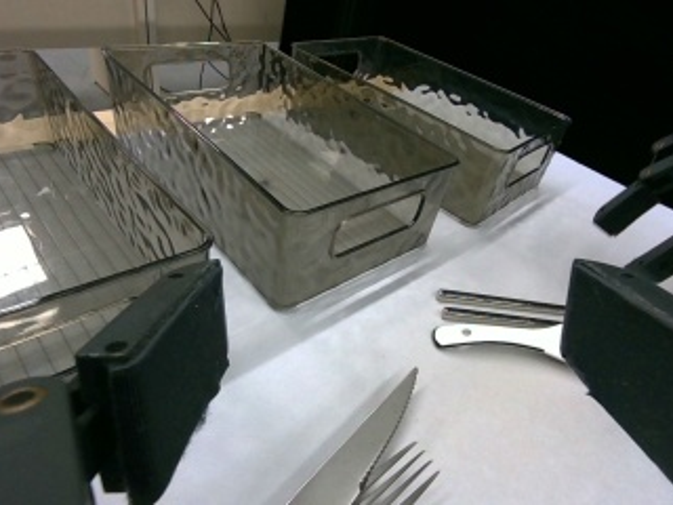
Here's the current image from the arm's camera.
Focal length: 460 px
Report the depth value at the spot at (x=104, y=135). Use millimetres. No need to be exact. 279
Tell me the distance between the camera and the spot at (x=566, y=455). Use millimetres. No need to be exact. 239
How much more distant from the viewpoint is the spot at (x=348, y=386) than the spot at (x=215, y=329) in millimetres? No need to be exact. 162
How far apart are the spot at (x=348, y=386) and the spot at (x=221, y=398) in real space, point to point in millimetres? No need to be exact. 67
